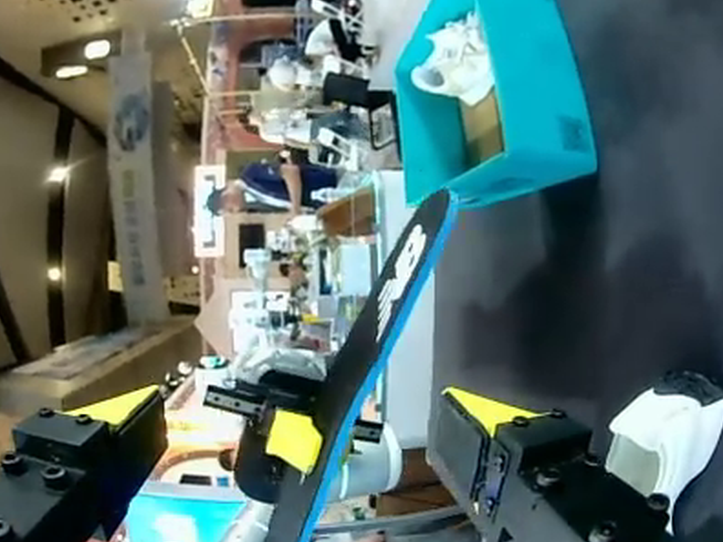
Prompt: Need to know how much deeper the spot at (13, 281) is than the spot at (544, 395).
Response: 3.56 meters

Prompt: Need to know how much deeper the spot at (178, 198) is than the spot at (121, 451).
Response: 6.21 meters

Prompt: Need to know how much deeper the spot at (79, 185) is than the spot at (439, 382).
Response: 4.43 meters

